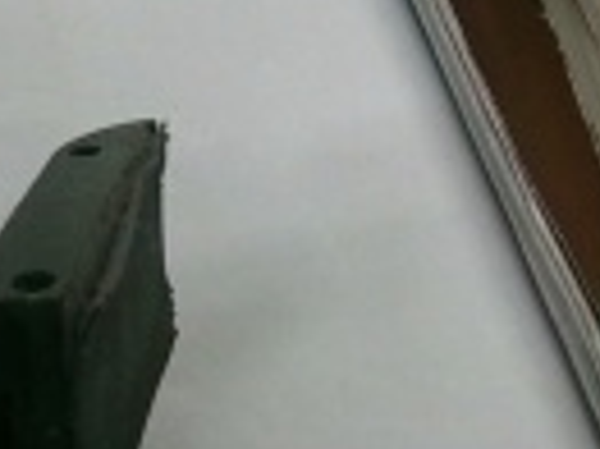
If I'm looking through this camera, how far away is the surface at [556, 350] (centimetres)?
15.2
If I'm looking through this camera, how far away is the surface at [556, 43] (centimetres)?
16.9
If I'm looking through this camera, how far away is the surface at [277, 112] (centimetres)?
15.4
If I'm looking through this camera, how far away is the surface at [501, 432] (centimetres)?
14.4
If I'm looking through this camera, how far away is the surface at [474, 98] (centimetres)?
15.9
